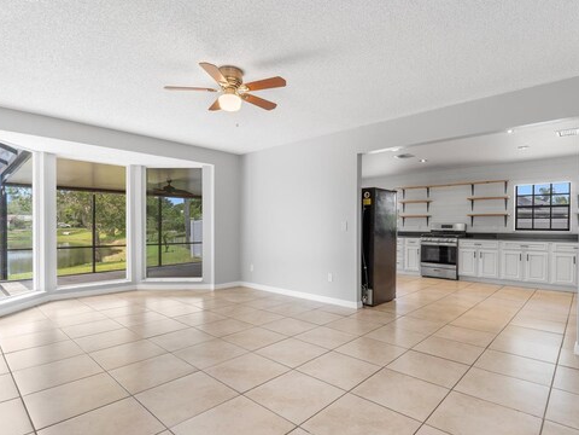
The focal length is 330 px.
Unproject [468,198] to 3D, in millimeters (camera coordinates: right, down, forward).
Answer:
(4229, -423, 7692)

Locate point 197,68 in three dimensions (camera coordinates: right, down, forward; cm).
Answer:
(-85, -136, 306)

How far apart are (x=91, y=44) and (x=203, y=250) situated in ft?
14.0

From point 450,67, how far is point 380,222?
8.40 ft

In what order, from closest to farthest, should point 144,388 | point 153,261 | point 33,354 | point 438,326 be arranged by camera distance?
point 144,388
point 33,354
point 438,326
point 153,261

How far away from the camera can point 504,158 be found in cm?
680

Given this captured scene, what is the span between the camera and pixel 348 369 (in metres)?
2.75

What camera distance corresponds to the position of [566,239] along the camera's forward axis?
6.16 metres

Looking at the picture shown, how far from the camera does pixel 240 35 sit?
253 cm

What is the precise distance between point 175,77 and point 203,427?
2.99 metres

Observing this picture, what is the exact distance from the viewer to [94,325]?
3.96 metres

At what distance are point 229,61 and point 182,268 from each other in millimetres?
4802

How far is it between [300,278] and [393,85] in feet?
11.0

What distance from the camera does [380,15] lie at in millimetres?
2285

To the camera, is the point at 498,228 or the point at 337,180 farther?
the point at 498,228

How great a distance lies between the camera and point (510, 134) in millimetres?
5069

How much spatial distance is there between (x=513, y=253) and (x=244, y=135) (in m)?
5.72

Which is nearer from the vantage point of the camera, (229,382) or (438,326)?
(229,382)

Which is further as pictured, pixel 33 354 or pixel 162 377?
pixel 33 354

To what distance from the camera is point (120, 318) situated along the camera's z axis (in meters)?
4.28

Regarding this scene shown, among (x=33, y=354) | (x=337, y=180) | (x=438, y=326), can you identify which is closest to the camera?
(x=33, y=354)

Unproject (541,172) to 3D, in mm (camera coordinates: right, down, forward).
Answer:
(5291, -935, 6867)

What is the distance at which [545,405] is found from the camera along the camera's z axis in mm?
2190
